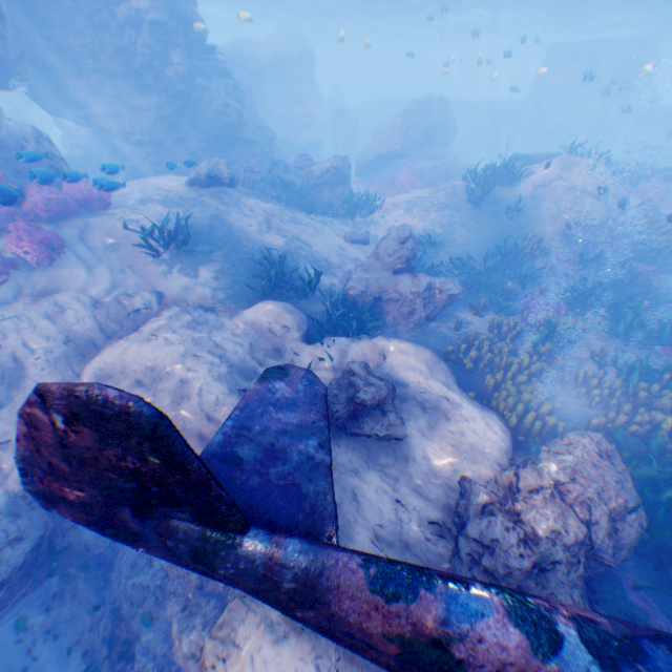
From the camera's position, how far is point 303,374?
16.5 feet

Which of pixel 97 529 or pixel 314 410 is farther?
pixel 314 410

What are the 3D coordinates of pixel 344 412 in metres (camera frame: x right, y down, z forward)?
(0.15, 1.26, 5.58)

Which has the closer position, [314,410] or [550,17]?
[314,410]

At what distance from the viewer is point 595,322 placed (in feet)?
34.3

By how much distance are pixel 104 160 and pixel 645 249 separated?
27346 mm

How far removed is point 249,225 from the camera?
37.6 ft

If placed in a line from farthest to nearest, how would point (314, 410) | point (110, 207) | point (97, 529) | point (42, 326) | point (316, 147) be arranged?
1. point (316, 147)
2. point (110, 207)
3. point (42, 326)
4. point (314, 410)
5. point (97, 529)

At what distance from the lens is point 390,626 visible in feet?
8.86

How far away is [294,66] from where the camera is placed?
3142cm

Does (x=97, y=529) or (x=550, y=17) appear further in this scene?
(x=550, y=17)

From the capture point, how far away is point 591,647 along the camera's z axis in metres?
2.66

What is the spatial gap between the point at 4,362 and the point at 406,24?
51.6 meters

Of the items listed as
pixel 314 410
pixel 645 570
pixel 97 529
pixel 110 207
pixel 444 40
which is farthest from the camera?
pixel 444 40

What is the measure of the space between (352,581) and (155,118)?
20361 mm

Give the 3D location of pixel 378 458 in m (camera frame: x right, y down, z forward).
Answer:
(0.71, 2.04, 5.59)

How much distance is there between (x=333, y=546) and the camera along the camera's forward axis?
290 cm

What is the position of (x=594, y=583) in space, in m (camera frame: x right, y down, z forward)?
(3.57, 3.42, 4.64)

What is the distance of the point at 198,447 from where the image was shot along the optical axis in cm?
532

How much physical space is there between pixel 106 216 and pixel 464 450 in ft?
37.9

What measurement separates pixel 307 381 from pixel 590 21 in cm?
4848

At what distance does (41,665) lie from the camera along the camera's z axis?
29.6 ft

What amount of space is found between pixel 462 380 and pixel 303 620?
6240 mm
